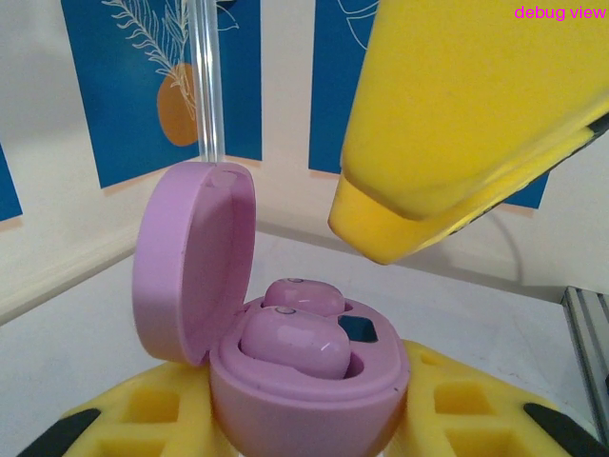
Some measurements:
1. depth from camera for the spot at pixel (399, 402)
62mm
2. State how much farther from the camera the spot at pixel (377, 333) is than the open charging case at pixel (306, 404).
21mm
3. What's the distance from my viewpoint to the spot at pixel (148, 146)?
692mm
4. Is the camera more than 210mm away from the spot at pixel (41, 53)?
Yes
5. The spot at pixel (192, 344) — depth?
70mm
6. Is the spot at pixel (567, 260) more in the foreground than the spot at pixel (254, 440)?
No
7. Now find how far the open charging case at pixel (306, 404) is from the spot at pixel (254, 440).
13mm
